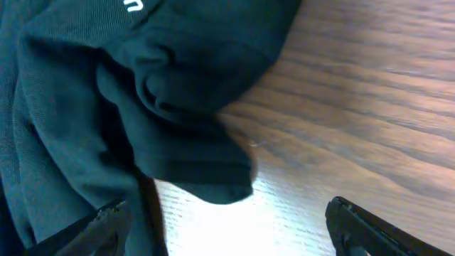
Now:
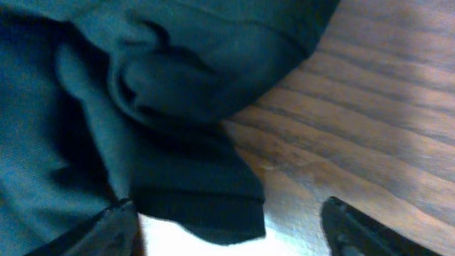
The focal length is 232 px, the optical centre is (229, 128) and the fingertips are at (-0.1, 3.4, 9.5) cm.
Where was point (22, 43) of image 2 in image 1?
[71, 66]
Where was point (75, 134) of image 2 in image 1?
[109, 128]
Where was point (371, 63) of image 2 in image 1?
[319, 66]
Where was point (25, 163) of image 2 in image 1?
[77, 149]
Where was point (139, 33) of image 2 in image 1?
[154, 54]
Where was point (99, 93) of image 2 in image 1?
[127, 98]
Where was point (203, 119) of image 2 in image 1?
[204, 112]
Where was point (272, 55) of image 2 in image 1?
[248, 64]
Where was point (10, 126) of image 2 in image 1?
[66, 124]
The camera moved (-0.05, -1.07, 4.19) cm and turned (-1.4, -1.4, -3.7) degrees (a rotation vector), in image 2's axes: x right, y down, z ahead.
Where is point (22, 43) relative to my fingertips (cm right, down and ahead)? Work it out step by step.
Match in image 1: (71, 66)
Lens distortion: small
With the camera's turn undone = (71, 66) rotated by (1.4, 1.4, 3.7) degrees = (82, 51)
Shift in x = 82 - 22 = 60 px
Pixels from centre = 82 - 229 = -147 px
Depth = (focal length × move right - pixels from centre × move ahead) / shift = (232 × (-0.05) - (-147) × 4.19) / 60 = (-11.6 - (-615.93)) / 60 = 604.33 / 60 = 10.1 cm
Right of the camera ≈ -9.2 cm
Down from the camera ≈ -3.8 cm
From the fingertips = (right, down, depth) - fingertips = (-9.2, -3.8, 10.1) - (-0.1, 3.4, 9.5) = (-9.1, -7.2, 0.6) cm
Between the fingers? no
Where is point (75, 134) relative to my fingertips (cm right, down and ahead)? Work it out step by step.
Match in image 1: (109, 128)
Lens distortion: small
With the camera's turn undone = (109, 128) rotated by (1.4, 1.4, 3.7) degrees = (116, 115)
Shift in x = 116 - 75 = 41 px
Pixels from centre = 116 - 229 = -113 px
Depth = (focal length × move right - pixels from centre × move ahead) / shift = (232 × (-0.05) - (-113) × 4.19) / 41 = (-11.6 - (-473.47)) / 41 = 461.87 / 41 = 11.3 cm
Right of the camera ≈ -7.7 cm
Down from the camera ≈ 0.3 cm
From the fingertips = (right, down, depth) - fingertips = (-7.7, 0.3, 11.3) - (-0.1, 3.4, 9.5) = (-7.6, -3.1, 1.8) cm
Between the fingers? no
